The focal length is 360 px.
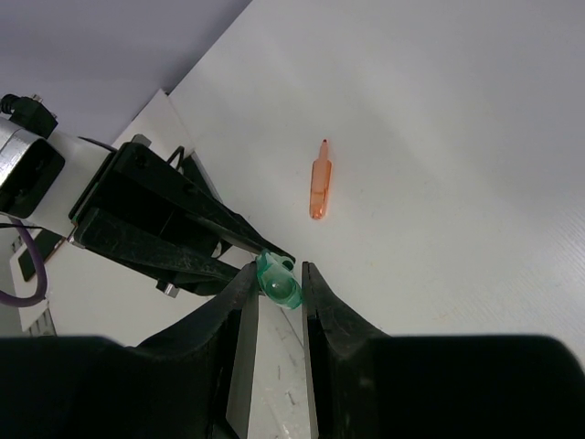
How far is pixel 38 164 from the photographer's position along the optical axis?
19.4 cm

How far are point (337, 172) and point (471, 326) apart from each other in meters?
0.254

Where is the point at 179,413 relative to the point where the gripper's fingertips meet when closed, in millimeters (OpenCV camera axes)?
(-6, -1, -115)

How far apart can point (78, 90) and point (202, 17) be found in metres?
0.267

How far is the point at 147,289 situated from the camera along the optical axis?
649 mm

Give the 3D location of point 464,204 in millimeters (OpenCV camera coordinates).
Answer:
(198, -21, 419)

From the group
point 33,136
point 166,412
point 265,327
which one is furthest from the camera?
point 33,136

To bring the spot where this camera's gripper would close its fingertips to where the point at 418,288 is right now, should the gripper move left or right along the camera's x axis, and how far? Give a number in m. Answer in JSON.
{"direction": "right", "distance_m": 0.152}

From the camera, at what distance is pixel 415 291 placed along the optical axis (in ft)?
1.405

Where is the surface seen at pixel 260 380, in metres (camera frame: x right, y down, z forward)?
(-0.006, 0.027, 0.063)

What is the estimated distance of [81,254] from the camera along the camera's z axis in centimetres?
76.8

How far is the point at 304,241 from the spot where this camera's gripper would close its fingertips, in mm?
364

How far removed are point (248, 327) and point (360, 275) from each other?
0.397 m

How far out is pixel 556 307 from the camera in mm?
360

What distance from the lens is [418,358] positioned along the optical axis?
32 millimetres

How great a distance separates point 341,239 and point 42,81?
58.5 cm

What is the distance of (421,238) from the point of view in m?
0.435

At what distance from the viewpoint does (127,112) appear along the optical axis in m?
0.748

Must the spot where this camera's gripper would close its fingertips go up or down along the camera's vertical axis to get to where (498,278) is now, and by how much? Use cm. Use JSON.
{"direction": "down", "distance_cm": 4.2}

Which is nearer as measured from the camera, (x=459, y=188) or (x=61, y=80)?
(x=459, y=188)

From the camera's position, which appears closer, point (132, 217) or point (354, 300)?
point (132, 217)

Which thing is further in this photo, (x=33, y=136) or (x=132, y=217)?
(x=132, y=217)

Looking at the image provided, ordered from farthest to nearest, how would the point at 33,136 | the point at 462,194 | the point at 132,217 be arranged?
the point at 462,194
the point at 132,217
the point at 33,136

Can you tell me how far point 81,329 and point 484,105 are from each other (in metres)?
0.804

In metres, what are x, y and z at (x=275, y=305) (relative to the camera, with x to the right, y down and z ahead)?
(-0.005, 0.022, 0.096)

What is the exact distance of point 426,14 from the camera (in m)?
0.483

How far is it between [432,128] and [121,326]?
2.047 feet
